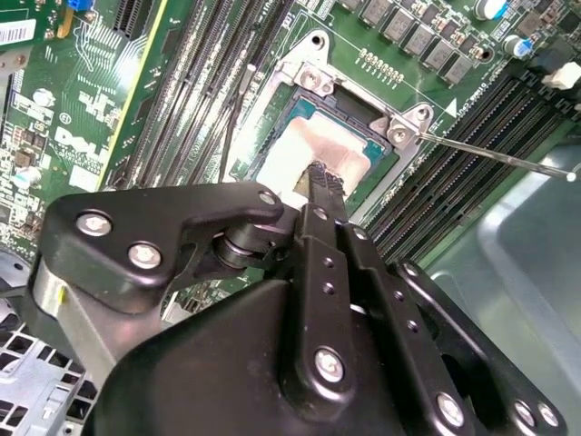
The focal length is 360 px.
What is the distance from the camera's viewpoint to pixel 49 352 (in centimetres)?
24.2

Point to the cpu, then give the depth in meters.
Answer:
[277,154], 0.164 meters

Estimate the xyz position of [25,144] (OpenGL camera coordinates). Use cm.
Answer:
(-12.8, 3.5, -17.4)

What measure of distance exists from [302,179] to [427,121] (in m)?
0.06

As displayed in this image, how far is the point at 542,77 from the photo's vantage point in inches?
5.54

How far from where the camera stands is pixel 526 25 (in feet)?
0.45

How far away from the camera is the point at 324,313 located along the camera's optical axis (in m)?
0.07

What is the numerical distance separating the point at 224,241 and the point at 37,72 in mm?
123

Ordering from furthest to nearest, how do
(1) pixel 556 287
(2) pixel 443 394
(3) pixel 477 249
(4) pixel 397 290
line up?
(3) pixel 477 249 > (1) pixel 556 287 > (4) pixel 397 290 > (2) pixel 443 394

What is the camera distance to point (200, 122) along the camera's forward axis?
0.533ft

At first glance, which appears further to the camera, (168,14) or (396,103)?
(396,103)

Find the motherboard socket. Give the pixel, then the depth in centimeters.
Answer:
(313, 78), 15.0 centimeters

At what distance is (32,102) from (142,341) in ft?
0.50

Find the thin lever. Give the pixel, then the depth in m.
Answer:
[507,159], 0.114 m

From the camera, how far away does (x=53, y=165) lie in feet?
0.59

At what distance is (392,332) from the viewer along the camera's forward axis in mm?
81

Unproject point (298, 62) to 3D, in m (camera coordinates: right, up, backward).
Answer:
(0.004, 0.064, -0.149)

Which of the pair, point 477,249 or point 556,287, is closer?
point 556,287

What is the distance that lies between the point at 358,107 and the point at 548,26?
79 millimetres

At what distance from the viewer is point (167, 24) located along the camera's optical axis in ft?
0.40
